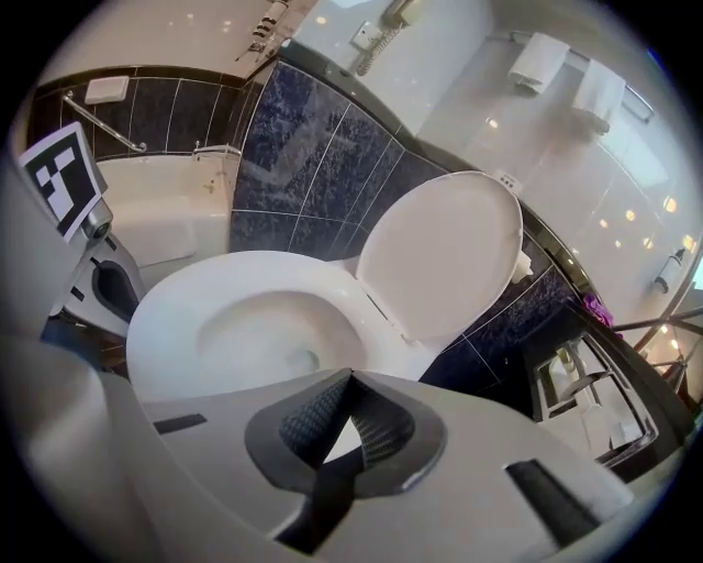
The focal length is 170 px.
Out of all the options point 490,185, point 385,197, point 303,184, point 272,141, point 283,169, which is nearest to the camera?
point 490,185

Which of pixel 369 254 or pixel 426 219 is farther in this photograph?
pixel 369 254

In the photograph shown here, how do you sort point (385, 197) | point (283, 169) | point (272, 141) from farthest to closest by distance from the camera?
point (385, 197) > point (283, 169) > point (272, 141)

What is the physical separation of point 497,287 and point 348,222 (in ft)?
2.104

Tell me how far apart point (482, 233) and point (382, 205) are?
19.19 inches

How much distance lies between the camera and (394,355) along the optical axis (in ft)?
1.184

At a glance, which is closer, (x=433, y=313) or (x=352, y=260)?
(x=433, y=313)

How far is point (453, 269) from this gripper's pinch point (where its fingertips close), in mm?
361

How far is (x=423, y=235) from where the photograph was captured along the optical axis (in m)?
0.393

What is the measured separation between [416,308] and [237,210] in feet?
1.885

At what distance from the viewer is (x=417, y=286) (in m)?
0.402

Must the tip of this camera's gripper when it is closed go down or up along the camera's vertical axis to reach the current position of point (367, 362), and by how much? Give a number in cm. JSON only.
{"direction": "down", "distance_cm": 10.9}

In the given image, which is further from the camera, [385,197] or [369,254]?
[385,197]

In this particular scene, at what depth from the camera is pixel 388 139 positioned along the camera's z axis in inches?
19.20

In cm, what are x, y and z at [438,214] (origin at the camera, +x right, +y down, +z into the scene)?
(21.6, -18.1, 36.8)

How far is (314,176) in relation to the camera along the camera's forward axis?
47.3 cm

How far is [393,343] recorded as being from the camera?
1.240ft

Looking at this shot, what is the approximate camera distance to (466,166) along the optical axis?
43.6cm

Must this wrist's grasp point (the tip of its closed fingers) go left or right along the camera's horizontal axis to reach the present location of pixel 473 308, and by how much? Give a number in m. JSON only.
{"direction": "right", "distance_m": 0.281}

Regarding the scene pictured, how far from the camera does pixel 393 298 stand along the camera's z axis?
0.435m

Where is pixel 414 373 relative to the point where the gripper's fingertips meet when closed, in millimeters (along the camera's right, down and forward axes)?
(161, 161, 264)

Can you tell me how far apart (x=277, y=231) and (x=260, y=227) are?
0.067 metres

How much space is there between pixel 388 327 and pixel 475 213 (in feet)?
1.143

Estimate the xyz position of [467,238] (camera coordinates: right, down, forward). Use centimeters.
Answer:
(26.9, -11.5, 33.5)

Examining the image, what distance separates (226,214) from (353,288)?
17.79 inches

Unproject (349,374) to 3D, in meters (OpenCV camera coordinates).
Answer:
(-0.002, 0.057, 0.101)

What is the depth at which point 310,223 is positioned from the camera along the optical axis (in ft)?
2.042
